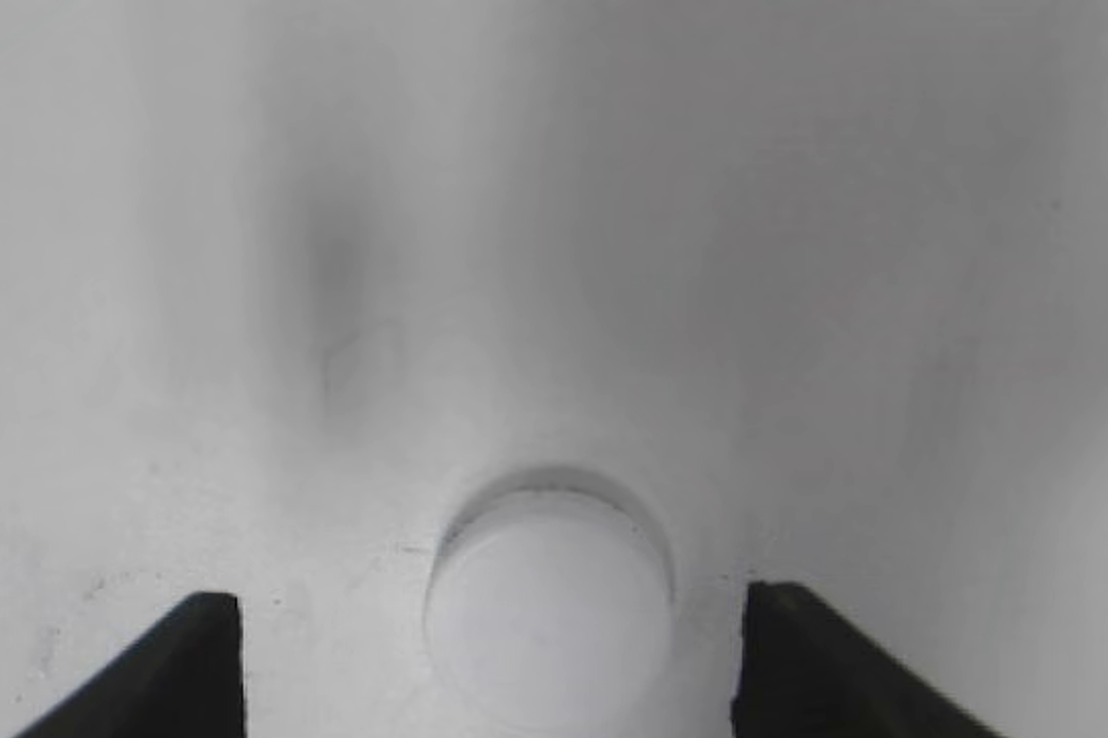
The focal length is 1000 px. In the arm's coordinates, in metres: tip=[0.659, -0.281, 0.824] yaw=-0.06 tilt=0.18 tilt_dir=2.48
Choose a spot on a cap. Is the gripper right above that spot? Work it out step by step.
Cap: pixel (550, 597)
Going straight down, the gripper lands at: (526, 530)
Offset right in the picture ≈ 0.004 m
Offset up in the picture ≈ -0.012 m
Picture right, in the arm's axes = (cos(yaw), sin(yaw)) = (cos(-0.06), sin(-0.06)) = (0.998, -0.060)
Picture up, in the arm's axes = (-sin(yaw), cos(yaw)) = (0.060, 0.998)
Move = offset right · picture right + offset up · picture up = 0.004 · (0.998, -0.060) + (-0.012) · (0.060, 0.998) = (0.003, -0.012) m
Goal = tip + move = (0.659, -0.281) + (0.003, -0.012) = (0.662, -0.293) m
Distance to move = √(0.003² + (-0.012)²) = 0.012 m
Lined up (within 0.02 m)? 0.012 < 0.02, so yes
